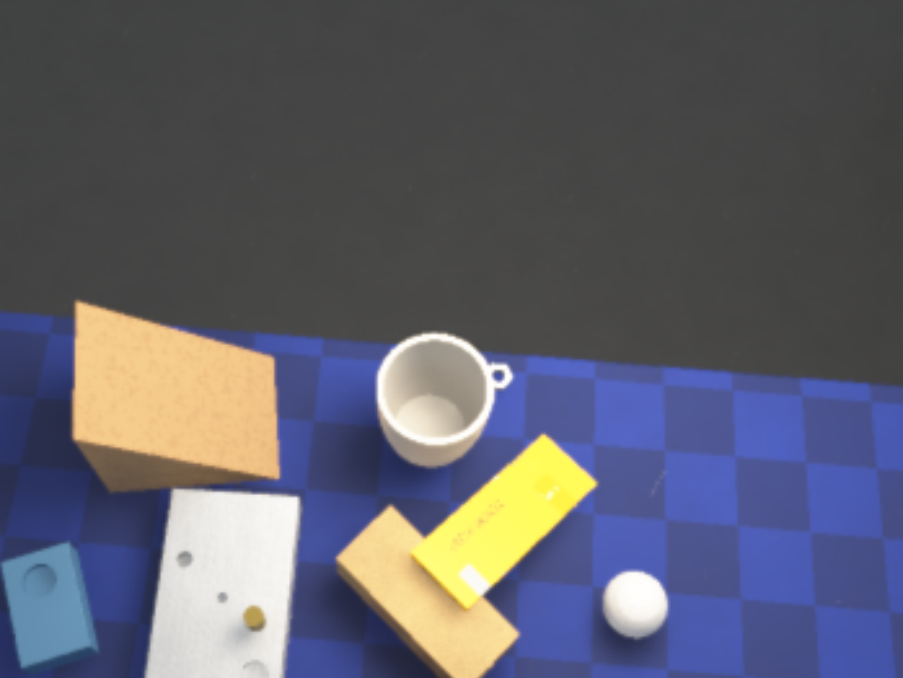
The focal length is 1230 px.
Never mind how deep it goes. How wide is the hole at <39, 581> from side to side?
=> 21 mm
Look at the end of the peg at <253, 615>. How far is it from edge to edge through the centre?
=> 12 mm
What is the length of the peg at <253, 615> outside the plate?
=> 20 mm
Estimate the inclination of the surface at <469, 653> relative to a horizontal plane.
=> 0 deg
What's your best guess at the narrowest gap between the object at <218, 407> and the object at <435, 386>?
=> 75 mm
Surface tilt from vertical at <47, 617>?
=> 90 deg
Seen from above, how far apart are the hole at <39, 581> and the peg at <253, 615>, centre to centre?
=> 138 mm
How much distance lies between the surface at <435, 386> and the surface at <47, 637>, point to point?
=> 294 mm
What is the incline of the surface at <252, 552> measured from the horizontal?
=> 0 deg
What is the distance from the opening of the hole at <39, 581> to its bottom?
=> 6 mm
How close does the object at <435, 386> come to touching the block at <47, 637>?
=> 211 mm
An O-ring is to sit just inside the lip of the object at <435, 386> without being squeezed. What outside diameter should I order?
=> 66 mm
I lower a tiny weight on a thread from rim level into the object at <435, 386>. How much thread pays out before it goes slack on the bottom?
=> 78 mm
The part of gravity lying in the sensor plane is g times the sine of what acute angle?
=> 23 deg
